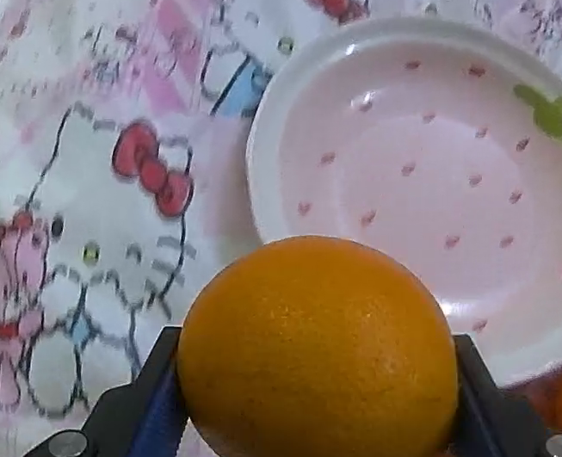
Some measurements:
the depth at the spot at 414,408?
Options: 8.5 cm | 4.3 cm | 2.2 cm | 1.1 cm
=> 8.5 cm
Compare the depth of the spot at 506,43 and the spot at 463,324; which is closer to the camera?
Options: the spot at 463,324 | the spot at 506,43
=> the spot at 463,324
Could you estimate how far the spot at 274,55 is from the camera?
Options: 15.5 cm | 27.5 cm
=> 27.5 cm
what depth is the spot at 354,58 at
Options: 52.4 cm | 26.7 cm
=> 26.7 cm
